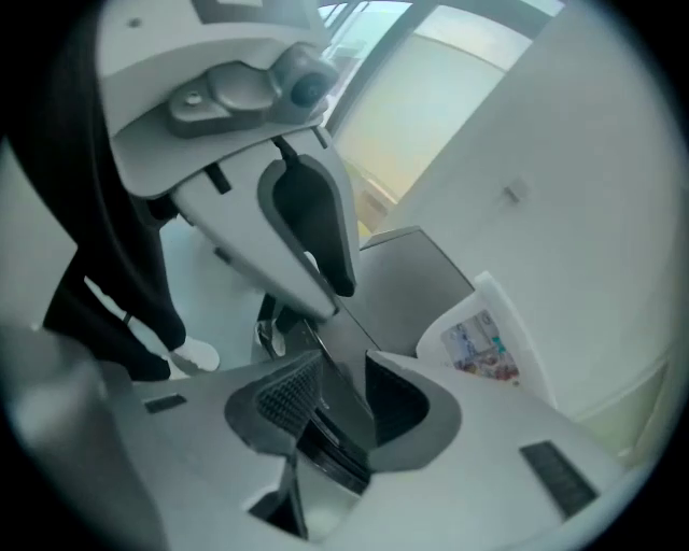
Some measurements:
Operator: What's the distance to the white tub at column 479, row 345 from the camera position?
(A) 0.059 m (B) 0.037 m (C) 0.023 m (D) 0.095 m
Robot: (D)
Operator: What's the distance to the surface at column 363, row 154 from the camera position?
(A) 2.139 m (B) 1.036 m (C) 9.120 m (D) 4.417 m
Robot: (B)
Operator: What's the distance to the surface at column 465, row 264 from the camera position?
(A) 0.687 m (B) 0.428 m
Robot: (A)
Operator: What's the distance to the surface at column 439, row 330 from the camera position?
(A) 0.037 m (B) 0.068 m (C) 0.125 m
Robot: (C)
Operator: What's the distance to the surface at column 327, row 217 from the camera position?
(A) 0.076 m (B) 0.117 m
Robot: (B)
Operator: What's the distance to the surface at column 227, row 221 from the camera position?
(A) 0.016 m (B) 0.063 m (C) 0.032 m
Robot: (B)
